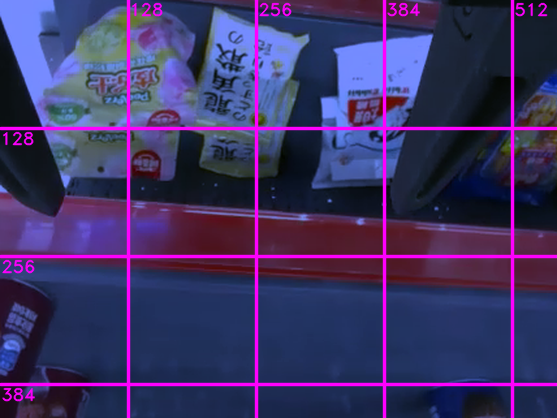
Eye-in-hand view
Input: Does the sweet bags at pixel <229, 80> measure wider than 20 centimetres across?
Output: no
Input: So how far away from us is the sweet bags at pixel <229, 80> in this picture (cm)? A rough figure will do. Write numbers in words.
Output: sixty-one centimetres
